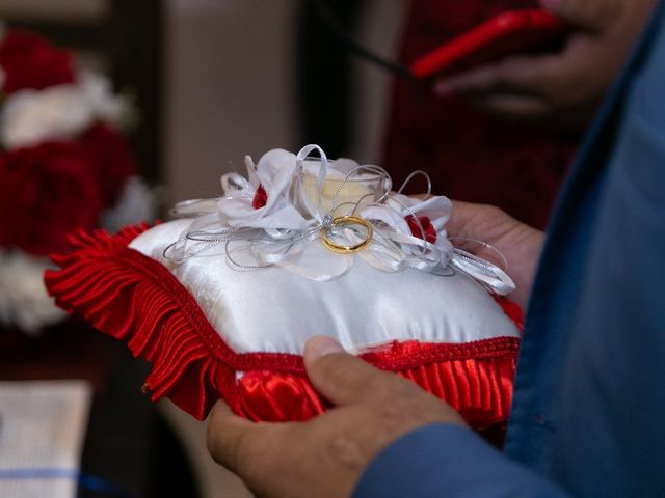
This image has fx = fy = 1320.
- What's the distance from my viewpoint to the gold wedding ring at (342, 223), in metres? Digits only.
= 0.536
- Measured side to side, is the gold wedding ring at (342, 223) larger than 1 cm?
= Yep
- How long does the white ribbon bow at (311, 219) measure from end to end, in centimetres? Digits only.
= 13.6
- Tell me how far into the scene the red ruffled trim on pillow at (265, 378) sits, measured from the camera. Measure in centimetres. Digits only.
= 49.2
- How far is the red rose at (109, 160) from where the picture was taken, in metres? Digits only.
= 0.913
